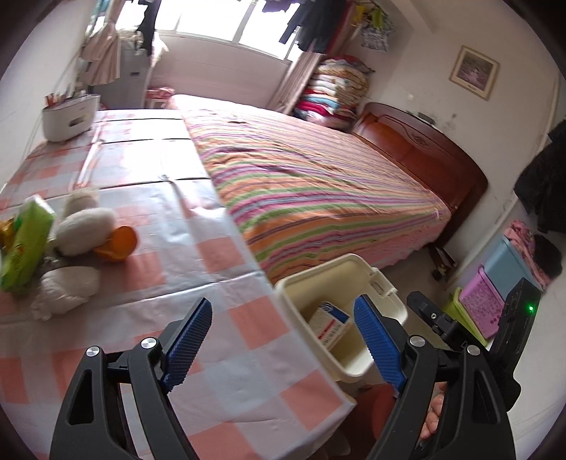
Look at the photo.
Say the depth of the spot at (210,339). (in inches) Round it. roughly 8 inches
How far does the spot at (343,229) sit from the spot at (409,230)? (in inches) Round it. roughly 22 inches
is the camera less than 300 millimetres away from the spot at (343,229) nope
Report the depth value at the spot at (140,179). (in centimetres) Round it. roughly 35 centimetres
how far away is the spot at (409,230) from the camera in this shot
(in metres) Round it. roughly 0.89 metres
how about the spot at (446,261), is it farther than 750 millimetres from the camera yep
